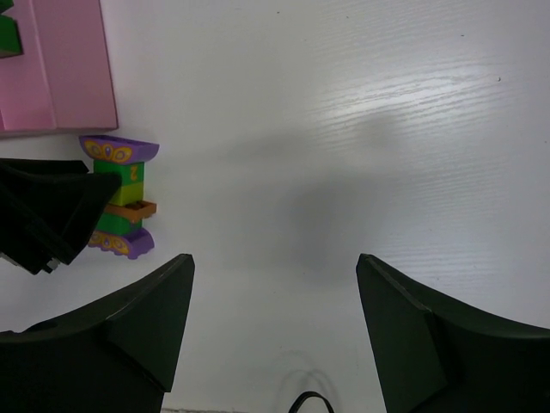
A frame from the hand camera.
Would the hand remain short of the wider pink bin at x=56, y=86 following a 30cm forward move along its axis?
no
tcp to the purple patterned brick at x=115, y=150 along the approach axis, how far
15.5cm
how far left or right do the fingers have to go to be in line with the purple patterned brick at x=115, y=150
left by 14.2cm
